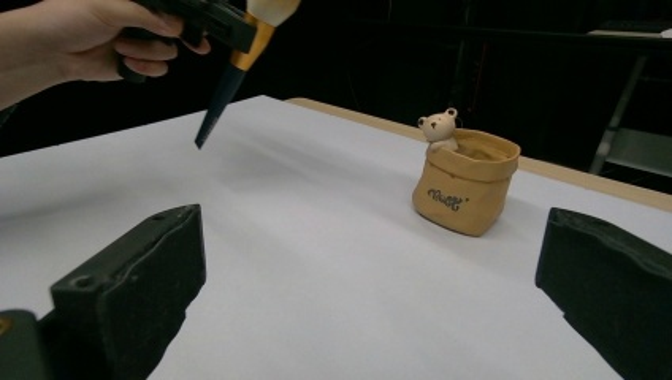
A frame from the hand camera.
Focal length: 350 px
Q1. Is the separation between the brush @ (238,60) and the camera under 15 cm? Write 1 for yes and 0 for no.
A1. 0

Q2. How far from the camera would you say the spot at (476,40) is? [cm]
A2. 106.0 cm

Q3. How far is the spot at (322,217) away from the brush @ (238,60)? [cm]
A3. 16.3 cm

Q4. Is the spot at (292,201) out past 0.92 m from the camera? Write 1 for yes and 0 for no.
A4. 0

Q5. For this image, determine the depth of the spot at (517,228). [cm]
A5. 32.2 cm

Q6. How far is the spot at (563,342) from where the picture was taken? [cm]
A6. 21.7 cm

